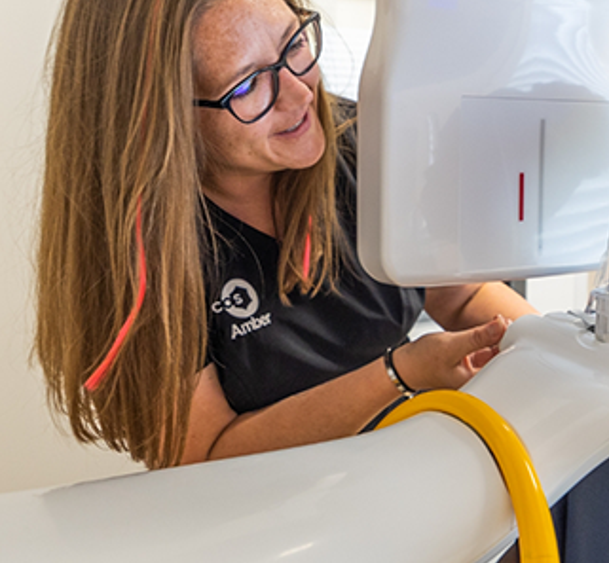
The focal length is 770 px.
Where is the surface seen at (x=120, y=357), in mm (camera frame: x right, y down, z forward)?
(-196, 81, 918)

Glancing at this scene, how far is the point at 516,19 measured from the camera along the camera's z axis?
64 cm

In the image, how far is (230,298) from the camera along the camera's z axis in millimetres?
1039

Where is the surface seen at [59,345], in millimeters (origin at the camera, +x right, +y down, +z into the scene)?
(-283, 73, 1004)

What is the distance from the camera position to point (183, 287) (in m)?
0.88

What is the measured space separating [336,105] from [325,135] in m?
0.15

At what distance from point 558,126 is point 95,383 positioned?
0.57 meters

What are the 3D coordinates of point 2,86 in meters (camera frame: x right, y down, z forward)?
(-0.59, -0.39, 1.65)

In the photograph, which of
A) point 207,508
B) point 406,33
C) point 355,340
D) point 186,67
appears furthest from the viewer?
point 355,340

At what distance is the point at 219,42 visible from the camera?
2.76 ft

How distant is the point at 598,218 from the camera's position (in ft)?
2.35

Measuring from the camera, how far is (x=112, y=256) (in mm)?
877

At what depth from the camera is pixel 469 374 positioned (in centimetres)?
75

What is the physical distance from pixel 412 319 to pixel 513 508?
78 centimetres

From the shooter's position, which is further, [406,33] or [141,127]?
[141,127]

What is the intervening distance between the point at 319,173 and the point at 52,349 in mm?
389

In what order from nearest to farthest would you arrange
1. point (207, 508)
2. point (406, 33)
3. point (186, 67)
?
point (207, 508), point (406, 33), point (186, 67)

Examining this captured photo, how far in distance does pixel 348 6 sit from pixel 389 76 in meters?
1.54

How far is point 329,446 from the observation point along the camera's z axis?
44 centimetres

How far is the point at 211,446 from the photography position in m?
0.97

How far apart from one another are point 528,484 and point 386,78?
34 cm

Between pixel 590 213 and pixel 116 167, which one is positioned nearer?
pixel 590 213

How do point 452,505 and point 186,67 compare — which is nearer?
point 452,505
